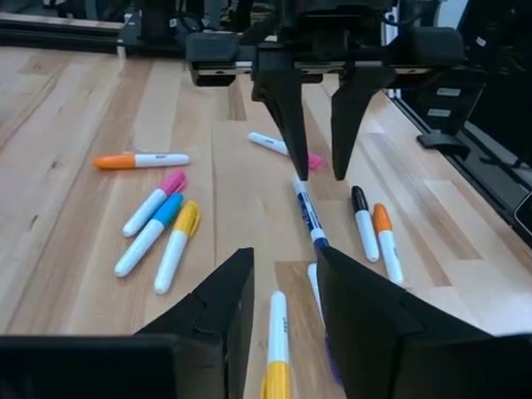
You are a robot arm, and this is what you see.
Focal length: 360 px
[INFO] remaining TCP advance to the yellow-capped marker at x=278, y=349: 65 mm
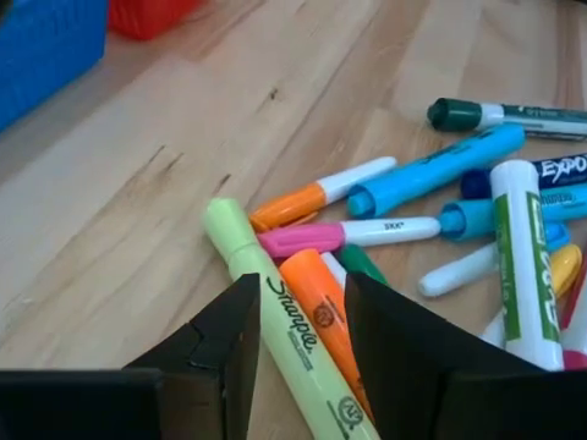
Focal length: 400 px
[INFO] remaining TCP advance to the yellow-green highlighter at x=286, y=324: 18 mm
